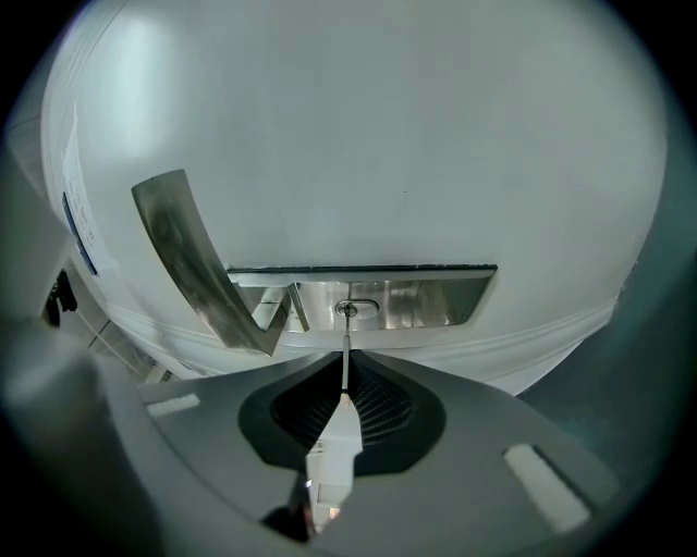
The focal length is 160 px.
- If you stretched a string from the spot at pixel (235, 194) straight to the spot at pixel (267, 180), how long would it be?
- About 3.0 cm
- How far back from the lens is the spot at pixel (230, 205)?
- About 10.7 cm
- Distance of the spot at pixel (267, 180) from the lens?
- About 9.7 cm
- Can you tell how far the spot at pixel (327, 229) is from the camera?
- About 11.5 cm
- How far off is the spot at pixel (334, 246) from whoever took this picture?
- About 12.2 cm
